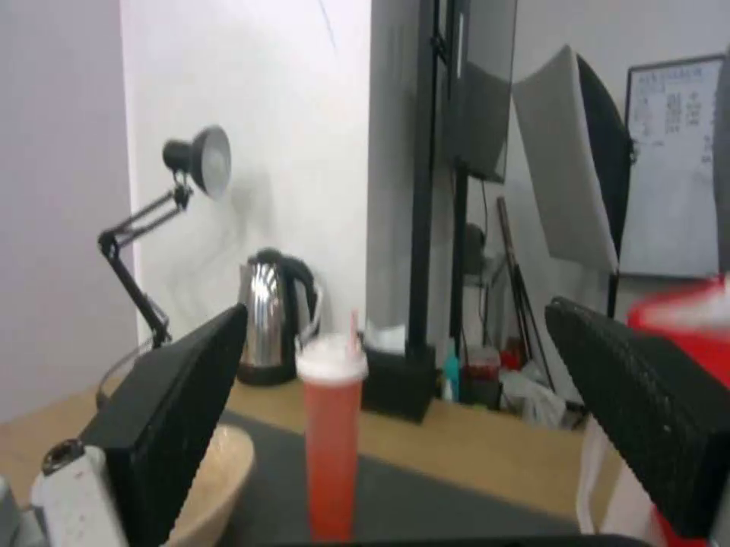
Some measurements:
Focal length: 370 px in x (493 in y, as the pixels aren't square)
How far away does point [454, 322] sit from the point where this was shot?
56.9 in
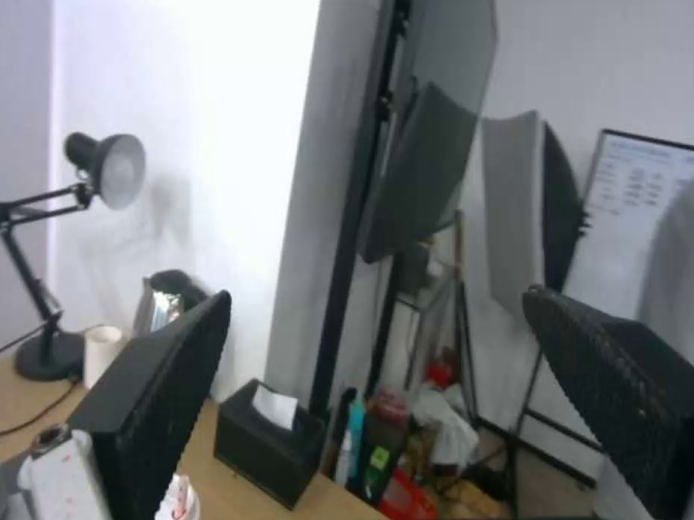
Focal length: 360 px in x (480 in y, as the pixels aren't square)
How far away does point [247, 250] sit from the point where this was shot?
32.7 in
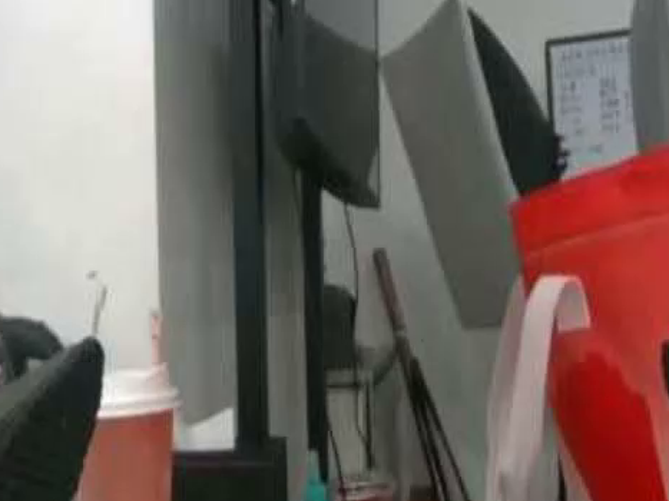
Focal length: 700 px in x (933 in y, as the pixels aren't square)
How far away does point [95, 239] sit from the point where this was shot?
38.4 in
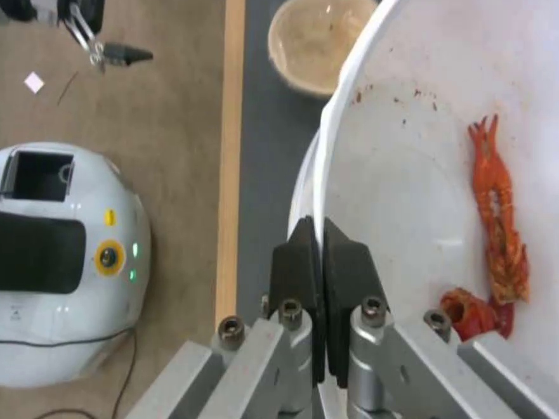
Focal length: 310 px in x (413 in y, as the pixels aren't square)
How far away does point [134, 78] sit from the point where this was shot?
52.6 in
